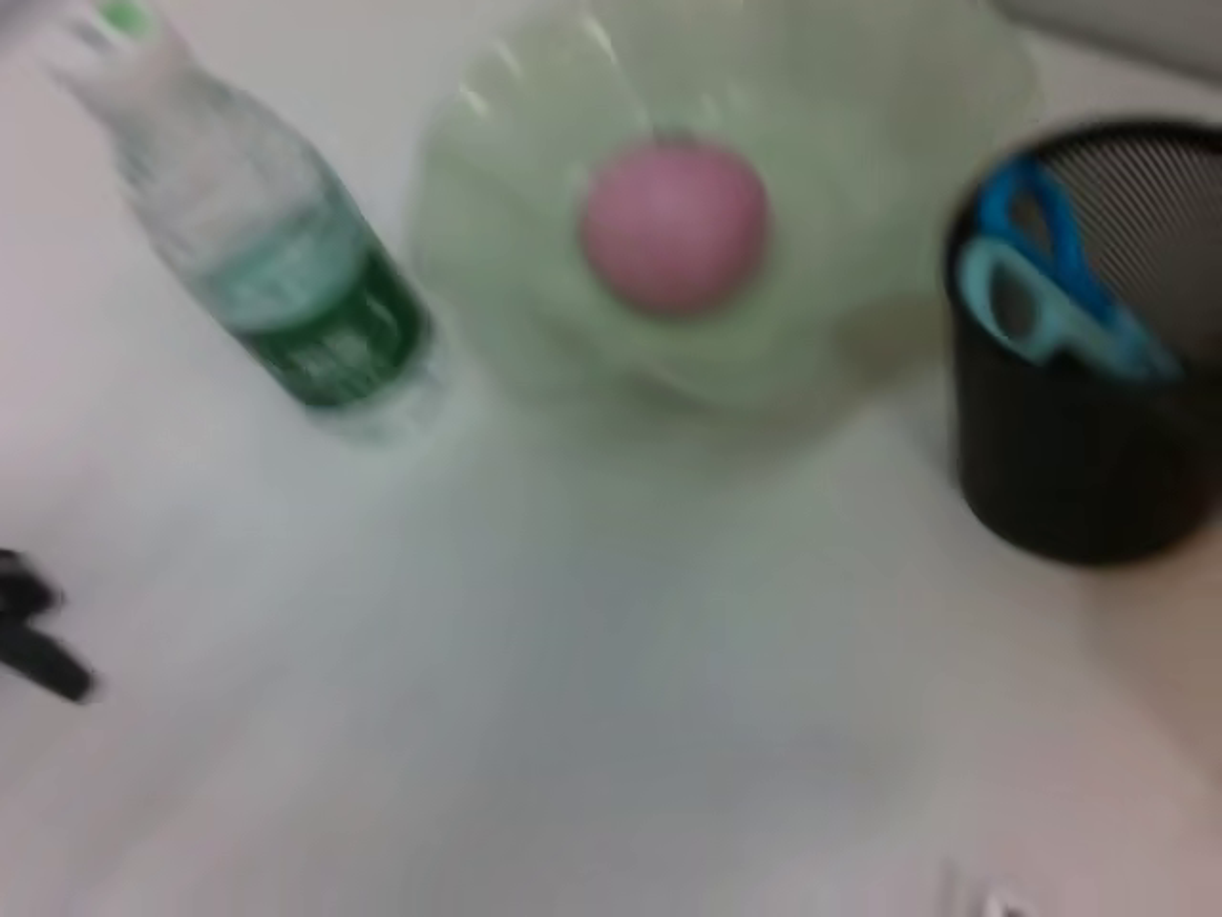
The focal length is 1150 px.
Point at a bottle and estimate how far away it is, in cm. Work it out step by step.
Pixel: (306, 289)
Opposite edges: (178, 280), (321, 157)
Span in pixels = √((321 - 178)² + (280 - 157)²) = 189 px
True span ≈ 5.8 cm
Depth = focal length × true span / span in pixels = 1150 × 5.8 / 189 = 35.3 cm
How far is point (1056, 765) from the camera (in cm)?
31.5
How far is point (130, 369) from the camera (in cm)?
50.3
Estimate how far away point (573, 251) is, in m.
0.452
